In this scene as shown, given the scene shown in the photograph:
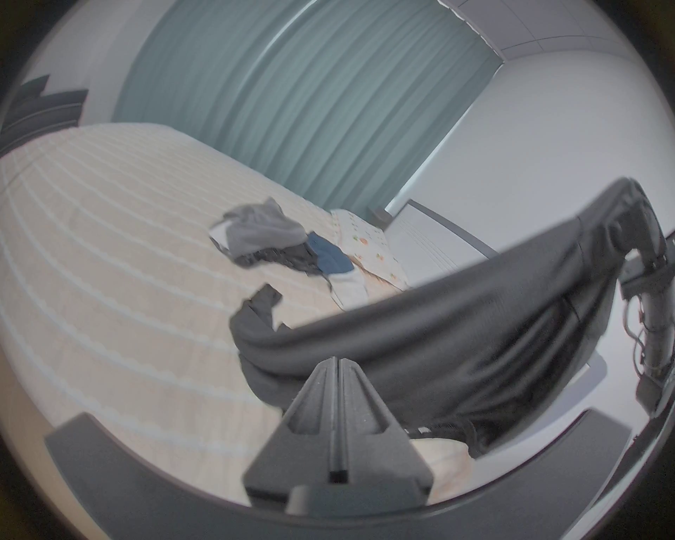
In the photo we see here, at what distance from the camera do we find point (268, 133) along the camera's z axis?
124.2 centimetres

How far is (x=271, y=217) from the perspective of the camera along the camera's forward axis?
461mm

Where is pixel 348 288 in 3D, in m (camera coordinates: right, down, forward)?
(0.034, 0.052, 0.523)

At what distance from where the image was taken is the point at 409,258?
3.325 feet

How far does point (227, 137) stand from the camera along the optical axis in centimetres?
121.1

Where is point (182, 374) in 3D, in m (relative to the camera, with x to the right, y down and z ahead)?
(-0.216, 0.147, 0.185)

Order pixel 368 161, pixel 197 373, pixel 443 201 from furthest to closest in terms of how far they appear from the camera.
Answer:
pixel 368 161 > pixel 443 201 > pixel 197 373

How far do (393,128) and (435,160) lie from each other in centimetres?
44.5

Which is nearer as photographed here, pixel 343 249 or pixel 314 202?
pixel 343 249

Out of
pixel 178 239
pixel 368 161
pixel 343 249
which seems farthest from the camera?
pixel 368 161

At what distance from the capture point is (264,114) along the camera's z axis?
1146 millimetres

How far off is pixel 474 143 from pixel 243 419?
1708 mm

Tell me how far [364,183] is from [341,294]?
4.473 feet

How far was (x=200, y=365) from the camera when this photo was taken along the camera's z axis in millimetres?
212

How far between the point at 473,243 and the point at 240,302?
2.892 ft

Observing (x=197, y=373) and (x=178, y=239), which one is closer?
(x=197, y=373)

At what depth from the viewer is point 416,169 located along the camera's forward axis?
1.480 metres

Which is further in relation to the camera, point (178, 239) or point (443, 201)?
point (443, 201)

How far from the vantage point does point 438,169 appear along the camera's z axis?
47.02 inches

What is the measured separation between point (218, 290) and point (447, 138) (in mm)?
1955

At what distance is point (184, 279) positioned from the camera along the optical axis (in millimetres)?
292

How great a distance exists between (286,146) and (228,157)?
50.2 centimetres

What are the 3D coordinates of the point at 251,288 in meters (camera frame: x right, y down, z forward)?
(-0.193, 0.043, 0.390)
